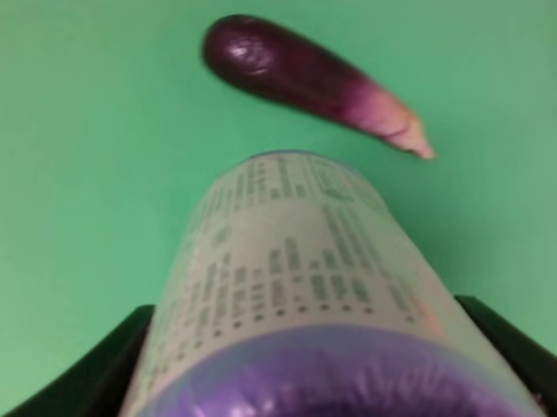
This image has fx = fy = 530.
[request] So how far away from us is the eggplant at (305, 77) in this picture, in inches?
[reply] about 12.6 inches
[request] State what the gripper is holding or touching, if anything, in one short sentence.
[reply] It appears to be holding a pale cylindrical container with printed text.
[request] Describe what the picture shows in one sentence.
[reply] A pale cylindrical container with printed text and a purple end is close to the camera, with dark gripper parts at the edges and a purple eggplant lying beyond it on a green surface.
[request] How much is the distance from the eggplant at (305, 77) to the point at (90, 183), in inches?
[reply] about 5.7 inches
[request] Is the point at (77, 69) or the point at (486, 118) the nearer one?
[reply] the point at (77, 69)
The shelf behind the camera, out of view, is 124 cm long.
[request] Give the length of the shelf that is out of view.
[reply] 124 cm
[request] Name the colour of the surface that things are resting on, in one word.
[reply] Green
